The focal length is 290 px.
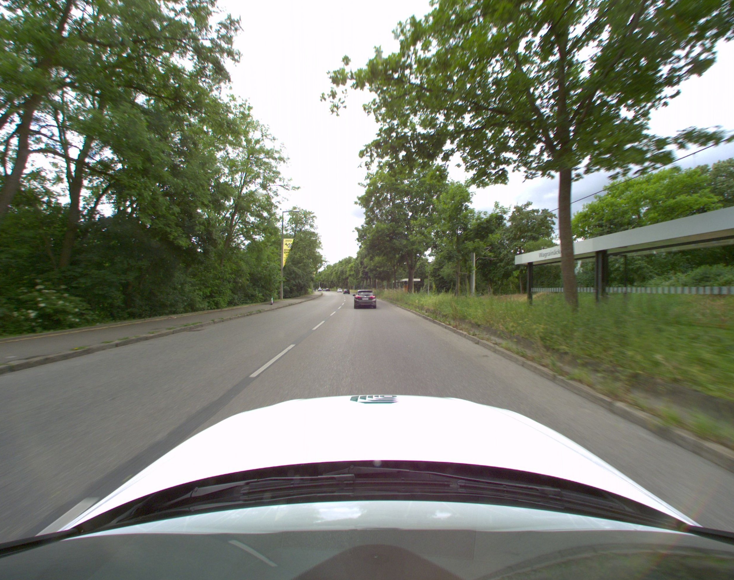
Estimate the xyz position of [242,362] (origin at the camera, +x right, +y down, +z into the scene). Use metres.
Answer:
(-2.71, 1.55, 6.24)

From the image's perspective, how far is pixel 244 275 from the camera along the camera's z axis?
22.5 meters

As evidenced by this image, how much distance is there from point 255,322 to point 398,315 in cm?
754

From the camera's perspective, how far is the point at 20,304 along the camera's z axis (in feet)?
32.1

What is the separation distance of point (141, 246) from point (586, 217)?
37442 millimetres

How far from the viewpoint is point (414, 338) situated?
29.0 ft

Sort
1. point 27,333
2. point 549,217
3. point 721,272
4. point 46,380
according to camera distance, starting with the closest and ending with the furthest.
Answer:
point 46,380
point 27,333
point 721,272
point 549,217

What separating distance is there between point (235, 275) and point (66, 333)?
13.3 m

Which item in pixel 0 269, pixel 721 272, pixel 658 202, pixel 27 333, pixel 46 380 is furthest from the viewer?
pixel 658 202

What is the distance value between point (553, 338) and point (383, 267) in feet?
129

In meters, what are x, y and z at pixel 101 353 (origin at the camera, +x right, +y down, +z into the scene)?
(-6.74, 1.59, 7.34)

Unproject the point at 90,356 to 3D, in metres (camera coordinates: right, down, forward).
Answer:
(-6.87, 1.62, 7.17)

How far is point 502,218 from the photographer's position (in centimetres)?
1423

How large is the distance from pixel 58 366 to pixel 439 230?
14.0 meters

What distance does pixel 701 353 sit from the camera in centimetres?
360

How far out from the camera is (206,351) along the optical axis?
24.4 feet

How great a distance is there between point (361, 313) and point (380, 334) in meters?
8.06

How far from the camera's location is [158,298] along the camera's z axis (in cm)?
1423

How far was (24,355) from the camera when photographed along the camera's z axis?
252 inches

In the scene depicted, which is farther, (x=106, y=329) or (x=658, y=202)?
(x=658, y=202)

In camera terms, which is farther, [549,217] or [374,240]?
[549,217]

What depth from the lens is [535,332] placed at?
573cm

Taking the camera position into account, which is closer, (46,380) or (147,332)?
(46,380)
